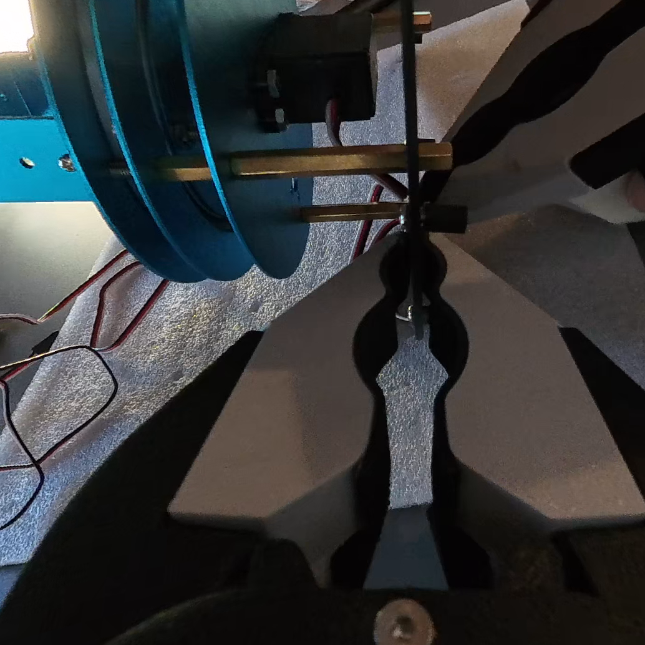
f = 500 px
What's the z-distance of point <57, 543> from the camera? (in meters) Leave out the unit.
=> 0.072
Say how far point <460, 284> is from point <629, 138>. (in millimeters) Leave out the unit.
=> 57
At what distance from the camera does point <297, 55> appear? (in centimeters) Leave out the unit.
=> 13.0
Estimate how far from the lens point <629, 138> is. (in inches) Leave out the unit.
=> 4.2
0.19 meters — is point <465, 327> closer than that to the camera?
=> yes
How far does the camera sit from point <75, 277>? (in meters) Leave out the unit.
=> 0.344
